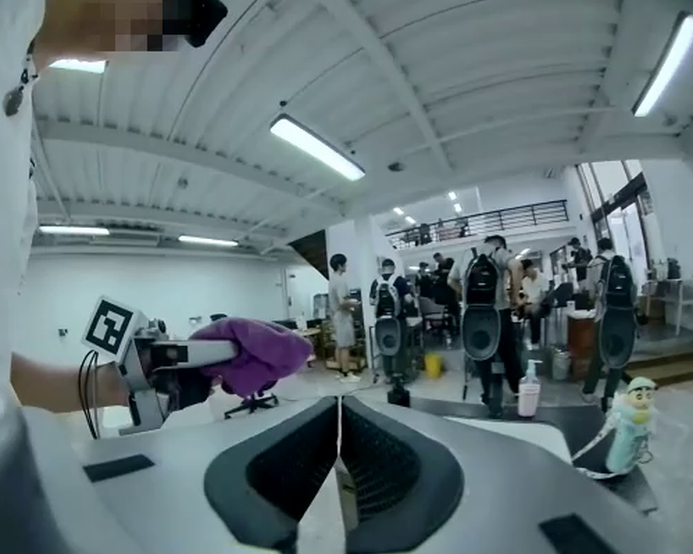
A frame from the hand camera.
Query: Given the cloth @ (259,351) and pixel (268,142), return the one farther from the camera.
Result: pixel (268,142)
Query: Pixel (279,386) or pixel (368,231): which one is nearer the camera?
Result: pixel (279,386)
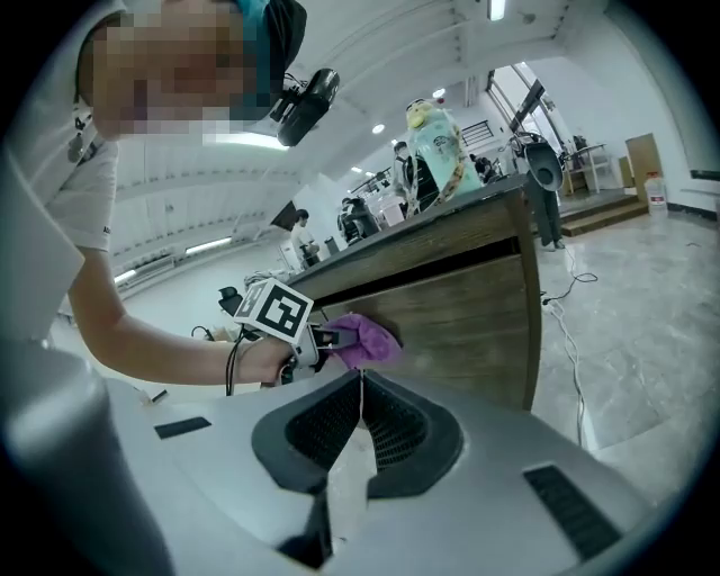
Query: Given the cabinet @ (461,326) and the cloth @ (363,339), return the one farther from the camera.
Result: cloth
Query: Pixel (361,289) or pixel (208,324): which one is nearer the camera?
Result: pixel (361,289)
